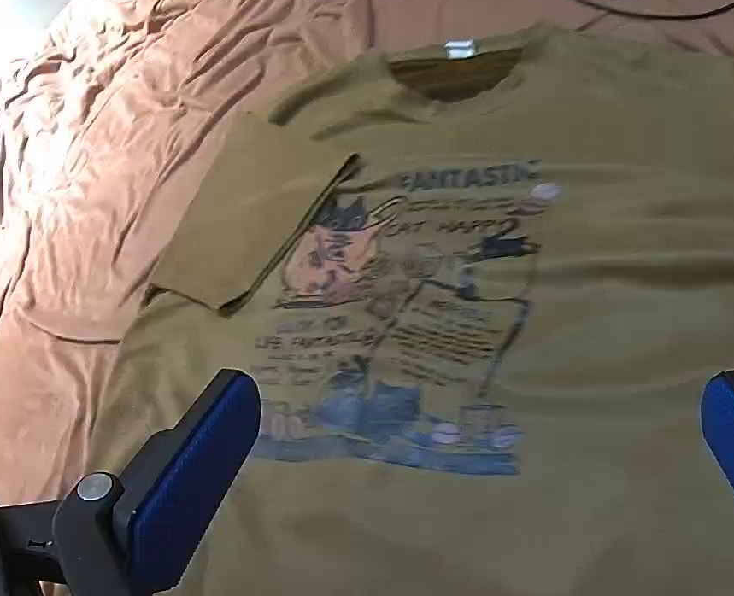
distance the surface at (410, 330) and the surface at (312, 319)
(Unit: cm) approx. 8.2 centimeters
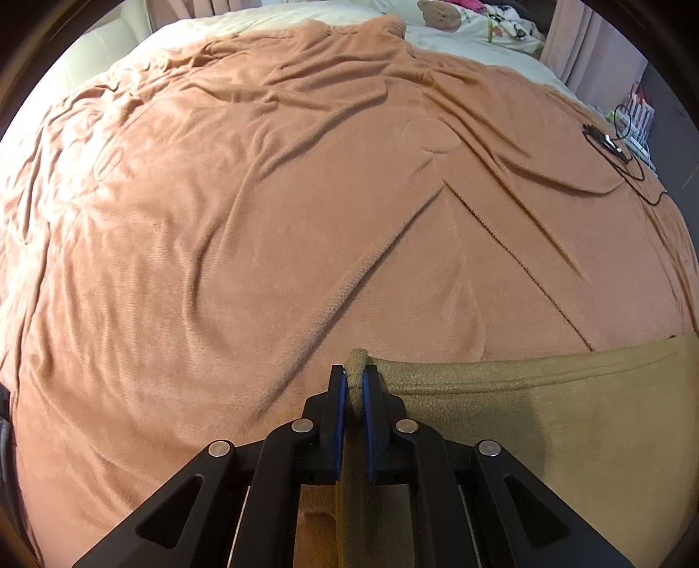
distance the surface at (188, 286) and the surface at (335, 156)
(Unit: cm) approx. 15.0 centimeters
